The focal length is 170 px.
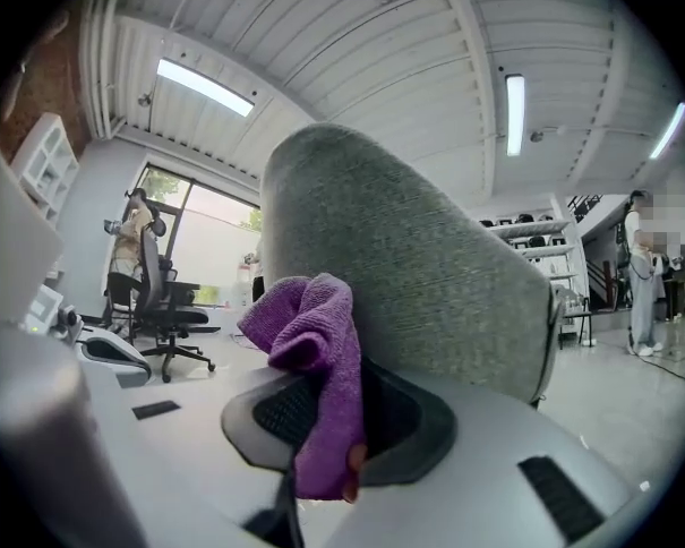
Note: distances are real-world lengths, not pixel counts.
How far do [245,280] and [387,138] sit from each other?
314.3 centimetres

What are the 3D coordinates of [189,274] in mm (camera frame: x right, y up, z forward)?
(-2739, -7, 2486)

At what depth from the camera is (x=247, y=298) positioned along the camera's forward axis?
2.55 metres

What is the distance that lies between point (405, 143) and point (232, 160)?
2.96 metres

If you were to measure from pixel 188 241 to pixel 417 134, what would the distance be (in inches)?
163.93

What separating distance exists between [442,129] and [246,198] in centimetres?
376.6

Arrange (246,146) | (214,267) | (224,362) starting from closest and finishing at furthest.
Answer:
(224,362), (246,146), (214,267)

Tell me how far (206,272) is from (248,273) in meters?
0.98

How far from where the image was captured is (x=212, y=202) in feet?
9.24

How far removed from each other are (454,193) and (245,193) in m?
4.38

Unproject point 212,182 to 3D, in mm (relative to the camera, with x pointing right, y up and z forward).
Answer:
(-2494, 1744, 2600)

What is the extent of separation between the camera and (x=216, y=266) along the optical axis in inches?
113.96

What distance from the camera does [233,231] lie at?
3185 mm

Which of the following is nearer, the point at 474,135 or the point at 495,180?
the point at 474,135

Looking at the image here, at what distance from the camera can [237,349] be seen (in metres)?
1.79

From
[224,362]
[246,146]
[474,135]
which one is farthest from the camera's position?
[246,146]

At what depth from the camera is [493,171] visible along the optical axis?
2047 mm

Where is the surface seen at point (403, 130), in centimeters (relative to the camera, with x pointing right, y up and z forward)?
(85.0, 201.8, 191.6)

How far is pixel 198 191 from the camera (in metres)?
2.58

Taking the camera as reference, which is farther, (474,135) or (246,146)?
(246,146)

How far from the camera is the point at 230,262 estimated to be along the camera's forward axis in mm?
3103

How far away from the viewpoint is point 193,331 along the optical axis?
215.5 centimetres

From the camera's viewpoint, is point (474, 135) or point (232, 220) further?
point (232, 220)
